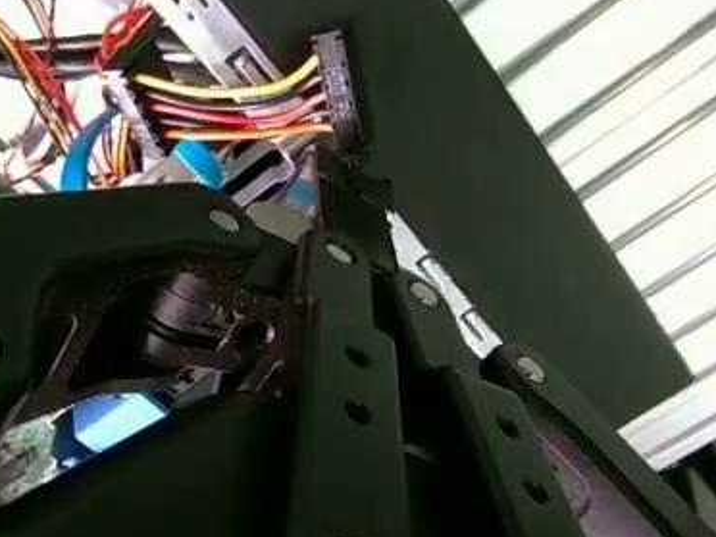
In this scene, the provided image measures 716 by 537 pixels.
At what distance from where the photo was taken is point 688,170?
0.397m

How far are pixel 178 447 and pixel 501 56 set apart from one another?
309 mm

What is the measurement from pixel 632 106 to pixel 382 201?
10.29 inches

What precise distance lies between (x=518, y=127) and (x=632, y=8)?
210mm

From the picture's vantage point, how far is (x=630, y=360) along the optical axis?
0.218m

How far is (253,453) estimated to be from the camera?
8.2cm

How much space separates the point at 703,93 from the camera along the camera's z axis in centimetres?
37.6

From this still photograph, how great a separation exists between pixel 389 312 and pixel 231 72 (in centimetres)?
7.1

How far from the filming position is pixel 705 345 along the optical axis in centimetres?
45.9

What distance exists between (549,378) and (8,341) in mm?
85

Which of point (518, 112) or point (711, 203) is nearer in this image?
point (518, 112)

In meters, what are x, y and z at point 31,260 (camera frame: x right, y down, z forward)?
(-0.037, -0.001, 0.083)

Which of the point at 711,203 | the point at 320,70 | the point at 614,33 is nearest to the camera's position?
the point at 320,70

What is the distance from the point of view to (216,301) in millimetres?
108

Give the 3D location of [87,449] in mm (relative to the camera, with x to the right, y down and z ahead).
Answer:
(-83, 55, 226)

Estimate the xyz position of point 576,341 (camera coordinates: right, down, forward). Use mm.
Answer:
(58, 20, 212)

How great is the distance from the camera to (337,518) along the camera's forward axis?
69 mm

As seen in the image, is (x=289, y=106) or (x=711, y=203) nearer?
(x=289, y=106)

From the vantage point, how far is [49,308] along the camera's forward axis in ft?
0.286

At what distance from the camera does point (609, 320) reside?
0.210m

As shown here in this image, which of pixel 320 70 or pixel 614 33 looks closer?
pixel 320 70

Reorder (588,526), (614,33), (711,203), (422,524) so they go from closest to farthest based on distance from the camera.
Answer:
1. (422,524)
2. (588,526)
3. (614,33)
4. (711,203)

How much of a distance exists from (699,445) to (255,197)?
382 mm
